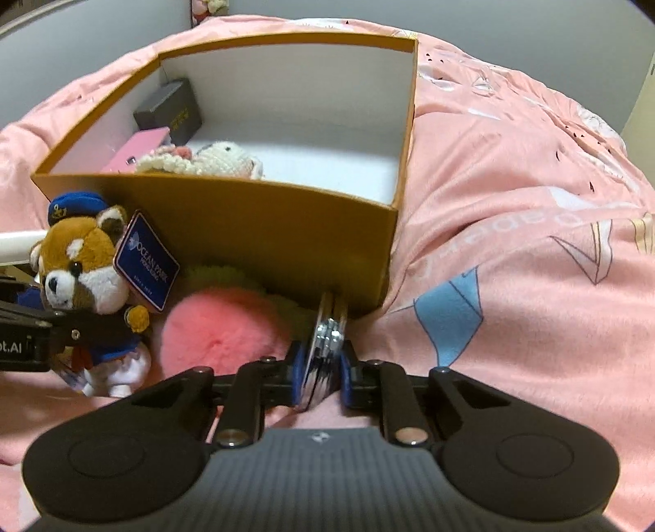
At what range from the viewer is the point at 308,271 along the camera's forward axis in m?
0.167

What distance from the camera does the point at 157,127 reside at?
0.270m

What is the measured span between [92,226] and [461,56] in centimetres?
112.7

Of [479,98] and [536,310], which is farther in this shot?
[479,98]

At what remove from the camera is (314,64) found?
9.94 inches

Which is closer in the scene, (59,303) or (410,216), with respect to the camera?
(59,303)

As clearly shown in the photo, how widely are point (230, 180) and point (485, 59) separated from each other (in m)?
2.175

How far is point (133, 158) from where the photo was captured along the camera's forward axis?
223mm

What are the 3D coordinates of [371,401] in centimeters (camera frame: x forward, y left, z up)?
(8.8, -1.5, -3.9)

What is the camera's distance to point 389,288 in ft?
0.571

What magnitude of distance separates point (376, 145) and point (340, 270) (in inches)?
7.82

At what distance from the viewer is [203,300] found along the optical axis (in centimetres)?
17.2

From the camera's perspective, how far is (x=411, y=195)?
22.8cm

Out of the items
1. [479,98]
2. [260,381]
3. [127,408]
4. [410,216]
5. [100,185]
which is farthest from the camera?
[479,98]

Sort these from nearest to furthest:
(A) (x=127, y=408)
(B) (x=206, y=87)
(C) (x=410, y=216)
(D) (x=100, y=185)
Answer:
(A) (x=127, y=408) < (D) (x=100, y=185) < (C) (x=410, y=216) < (B) (x=206, y=87)

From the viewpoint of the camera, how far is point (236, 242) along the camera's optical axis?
0.161 metres

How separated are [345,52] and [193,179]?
215mm

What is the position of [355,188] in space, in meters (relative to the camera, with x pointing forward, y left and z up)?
(0.266, -0.030, 0.077)

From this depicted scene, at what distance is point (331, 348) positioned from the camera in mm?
128

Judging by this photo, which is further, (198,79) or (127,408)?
(198,79)

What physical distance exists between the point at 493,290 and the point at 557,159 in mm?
271

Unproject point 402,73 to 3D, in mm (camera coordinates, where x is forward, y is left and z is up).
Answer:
(237, -75, 190)

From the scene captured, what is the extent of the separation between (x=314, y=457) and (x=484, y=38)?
2.227 m
